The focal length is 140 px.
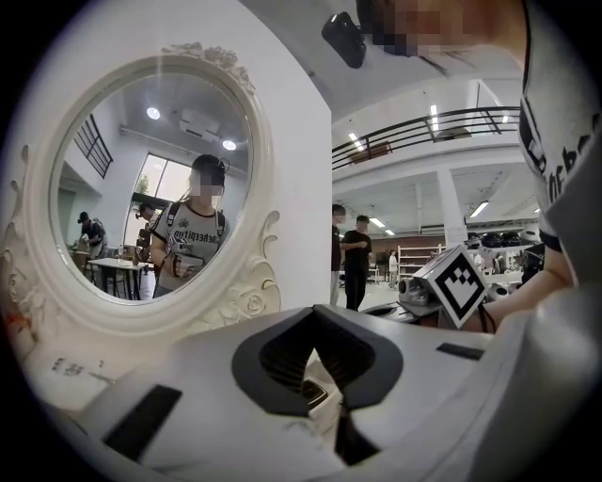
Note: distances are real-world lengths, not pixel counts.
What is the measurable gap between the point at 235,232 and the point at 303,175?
0.311 m

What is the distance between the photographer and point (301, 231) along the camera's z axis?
0.447 meters

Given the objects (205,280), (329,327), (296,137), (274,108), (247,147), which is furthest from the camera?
(296,137)

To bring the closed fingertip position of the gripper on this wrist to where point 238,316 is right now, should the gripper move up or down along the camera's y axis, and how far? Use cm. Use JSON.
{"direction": "down", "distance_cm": 10.8}

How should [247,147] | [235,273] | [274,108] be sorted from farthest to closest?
[274,108] > [247,147] > [235,273]

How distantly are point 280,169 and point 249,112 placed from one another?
179mm

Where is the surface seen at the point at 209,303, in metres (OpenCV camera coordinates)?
(-0.177, 0.118, 0.214)

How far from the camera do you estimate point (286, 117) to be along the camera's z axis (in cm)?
39.7

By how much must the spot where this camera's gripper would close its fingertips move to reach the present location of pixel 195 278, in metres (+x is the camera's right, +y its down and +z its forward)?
(-0.205, 0.017, 0.097)

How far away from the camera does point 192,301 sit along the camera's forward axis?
0.621 ft

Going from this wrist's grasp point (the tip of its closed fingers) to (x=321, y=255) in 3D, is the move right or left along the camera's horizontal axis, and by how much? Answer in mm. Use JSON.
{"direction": "right", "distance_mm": 45}

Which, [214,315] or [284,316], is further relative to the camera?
[214,315]

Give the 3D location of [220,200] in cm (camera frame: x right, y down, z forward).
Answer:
(-18.4, -8.2, 26.9)

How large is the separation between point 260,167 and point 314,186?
0.252 metres

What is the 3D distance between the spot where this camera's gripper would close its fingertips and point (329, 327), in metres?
0.029

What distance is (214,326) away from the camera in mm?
221

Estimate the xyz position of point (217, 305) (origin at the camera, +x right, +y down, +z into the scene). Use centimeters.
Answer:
(-17.2, 12.9, 23.2)

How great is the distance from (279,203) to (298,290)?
0.873 ft

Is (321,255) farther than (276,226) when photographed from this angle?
Yes

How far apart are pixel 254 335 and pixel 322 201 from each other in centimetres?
53.2

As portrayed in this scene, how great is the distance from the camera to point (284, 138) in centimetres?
39.5

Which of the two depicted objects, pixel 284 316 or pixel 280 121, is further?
pixel 280 121

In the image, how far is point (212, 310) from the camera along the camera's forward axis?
22.1cm

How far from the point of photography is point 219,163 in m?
0.269

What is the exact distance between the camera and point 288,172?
0.406 m

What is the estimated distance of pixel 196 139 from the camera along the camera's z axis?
0.230 m

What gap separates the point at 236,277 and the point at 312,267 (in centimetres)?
27.6
